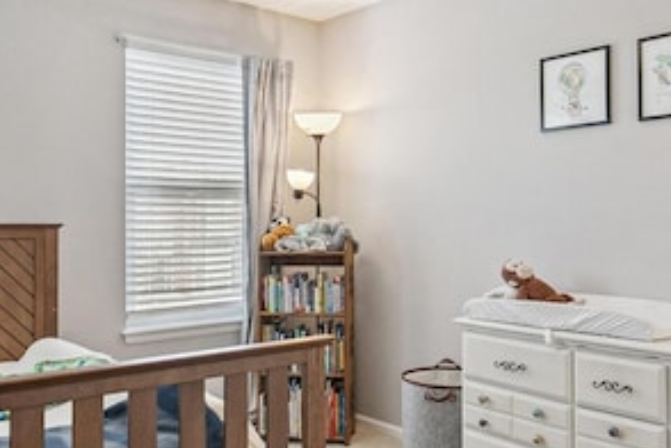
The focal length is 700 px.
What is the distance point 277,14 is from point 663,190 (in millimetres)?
2604

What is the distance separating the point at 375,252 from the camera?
4254 mm

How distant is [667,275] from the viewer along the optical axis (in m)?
2.89

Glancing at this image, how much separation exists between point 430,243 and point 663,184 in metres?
1.33

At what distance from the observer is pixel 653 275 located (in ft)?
9.64

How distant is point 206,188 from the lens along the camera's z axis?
4.12m

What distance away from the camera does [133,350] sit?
3830mm

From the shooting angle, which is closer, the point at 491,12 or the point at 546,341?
the point at 546,341

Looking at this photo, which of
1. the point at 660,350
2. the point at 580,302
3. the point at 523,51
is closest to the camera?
the point at 660,350

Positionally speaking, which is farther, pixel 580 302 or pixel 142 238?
pixel 142 238

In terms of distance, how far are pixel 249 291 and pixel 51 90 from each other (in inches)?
60.8

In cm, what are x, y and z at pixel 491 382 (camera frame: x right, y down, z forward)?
(66, 67, 297)

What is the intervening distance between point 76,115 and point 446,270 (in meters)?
2.11

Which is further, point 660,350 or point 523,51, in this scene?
point 523,51

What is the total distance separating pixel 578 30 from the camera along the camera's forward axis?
126 inches

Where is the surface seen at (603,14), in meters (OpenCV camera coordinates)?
(1.20, -0.93, 3.11)

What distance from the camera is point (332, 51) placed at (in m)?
4.56

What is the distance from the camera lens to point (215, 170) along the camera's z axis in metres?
4.17

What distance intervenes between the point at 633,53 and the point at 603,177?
1.79ft

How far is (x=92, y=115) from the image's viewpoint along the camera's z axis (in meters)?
3.69

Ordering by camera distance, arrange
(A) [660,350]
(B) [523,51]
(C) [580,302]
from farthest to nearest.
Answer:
(B) [523,51] > (C) [580,302] > (A) [660,350]

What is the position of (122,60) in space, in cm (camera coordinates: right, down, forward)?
(-115, -88, 379)

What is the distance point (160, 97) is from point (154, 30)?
0.37 meters
